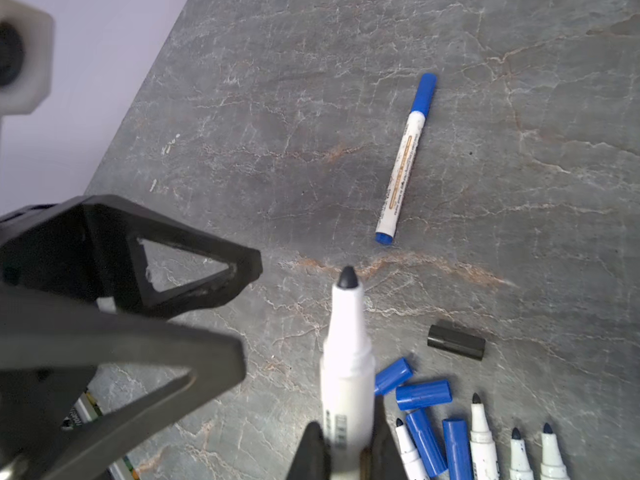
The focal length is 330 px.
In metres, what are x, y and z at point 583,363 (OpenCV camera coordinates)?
(0.149, 0.065, 0.174)

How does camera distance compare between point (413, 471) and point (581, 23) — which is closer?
point (413, 471)

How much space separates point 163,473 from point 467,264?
316 millimetres

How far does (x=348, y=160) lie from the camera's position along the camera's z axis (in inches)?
11.85

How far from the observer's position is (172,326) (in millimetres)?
101

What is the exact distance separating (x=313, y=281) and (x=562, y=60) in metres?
0.241

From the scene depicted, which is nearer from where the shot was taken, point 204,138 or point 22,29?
point 22,29

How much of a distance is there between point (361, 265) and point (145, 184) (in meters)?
0.342

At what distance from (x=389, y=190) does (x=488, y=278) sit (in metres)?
0.093

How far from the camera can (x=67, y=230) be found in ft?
0.499

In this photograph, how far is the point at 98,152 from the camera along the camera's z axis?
565 mm

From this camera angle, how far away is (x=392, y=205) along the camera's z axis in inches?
9.85

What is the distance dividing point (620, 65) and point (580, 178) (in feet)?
0.258

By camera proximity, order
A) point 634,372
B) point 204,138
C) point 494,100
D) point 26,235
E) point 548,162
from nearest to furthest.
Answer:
point 26,235, point 634,372, point 548,162, point 494,100, point 204,138

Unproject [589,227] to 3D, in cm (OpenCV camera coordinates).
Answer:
(16.5, -0.7, 19.1)

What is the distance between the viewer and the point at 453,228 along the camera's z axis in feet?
0.769

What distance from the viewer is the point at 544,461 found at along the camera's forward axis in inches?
6.51

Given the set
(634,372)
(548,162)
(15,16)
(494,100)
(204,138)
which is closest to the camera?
(15,16)

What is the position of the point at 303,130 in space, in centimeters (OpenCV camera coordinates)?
(-1.5, -10.3, 34.1)

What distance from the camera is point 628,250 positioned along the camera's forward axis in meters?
0.178

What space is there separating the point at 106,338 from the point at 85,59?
58.3 cm

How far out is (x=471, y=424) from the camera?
0.187 metres

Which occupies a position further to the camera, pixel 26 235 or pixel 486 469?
pixel 486 469
